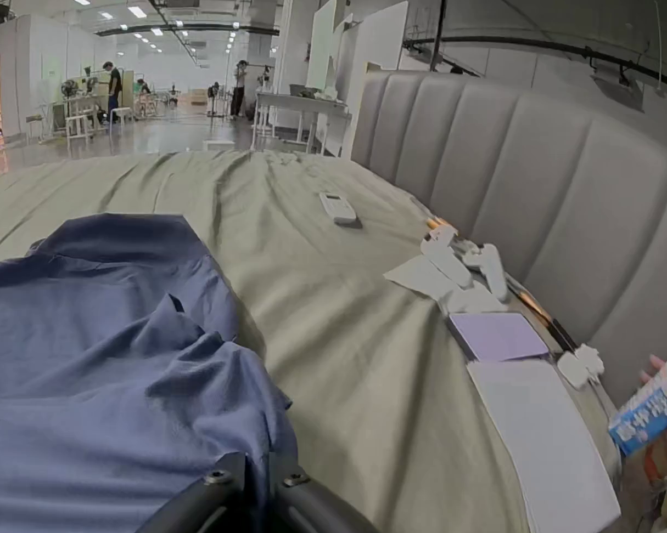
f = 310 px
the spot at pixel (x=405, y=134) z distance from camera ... 813 mm.
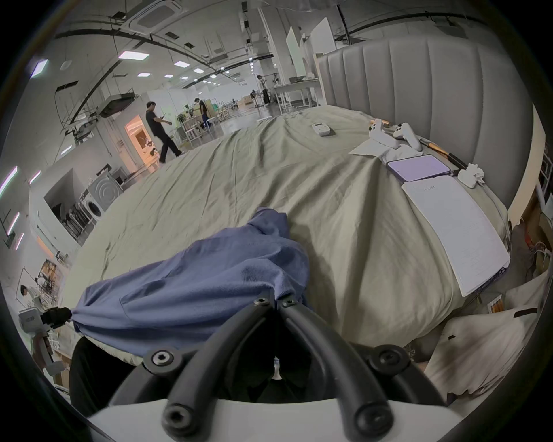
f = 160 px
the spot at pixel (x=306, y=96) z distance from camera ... 3777 mm.
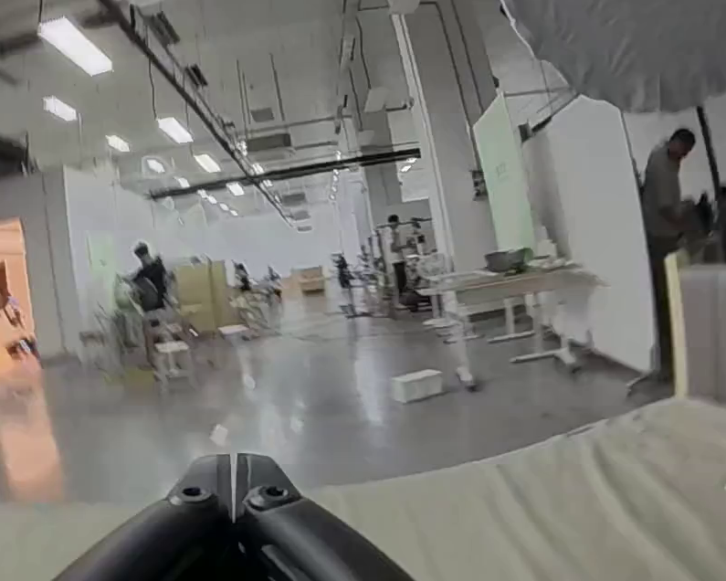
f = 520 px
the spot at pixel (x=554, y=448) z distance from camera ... 1212 mm.
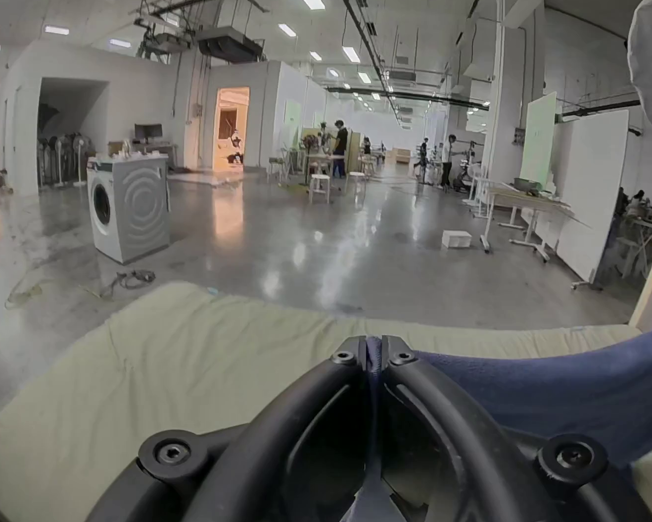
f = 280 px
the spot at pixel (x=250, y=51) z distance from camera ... 5258 mm.
